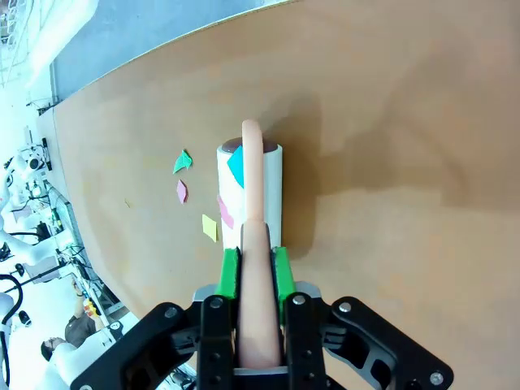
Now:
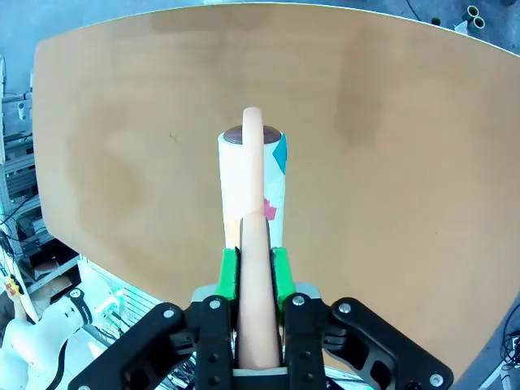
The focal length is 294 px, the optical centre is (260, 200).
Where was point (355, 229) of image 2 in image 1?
[192, 251]
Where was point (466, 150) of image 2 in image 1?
hidden
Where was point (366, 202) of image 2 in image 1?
[190, 225]
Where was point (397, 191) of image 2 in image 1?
[204, 212]
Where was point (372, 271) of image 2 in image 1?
hidden
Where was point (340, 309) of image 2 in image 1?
on the gripper
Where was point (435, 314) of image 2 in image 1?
hidden
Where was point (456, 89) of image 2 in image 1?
[218, 90]
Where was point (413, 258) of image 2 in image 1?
hidden
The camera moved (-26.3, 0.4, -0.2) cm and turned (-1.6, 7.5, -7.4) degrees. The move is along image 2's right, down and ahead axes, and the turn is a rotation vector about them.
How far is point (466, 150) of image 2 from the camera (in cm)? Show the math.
In image 1: hidden, so can't triangulate
Depth ≈ 25.6 cm
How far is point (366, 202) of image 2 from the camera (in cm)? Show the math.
In image 1: (190, 225)
Lens distortion: too large to triangulate
Depth ≈ 34.2 cm
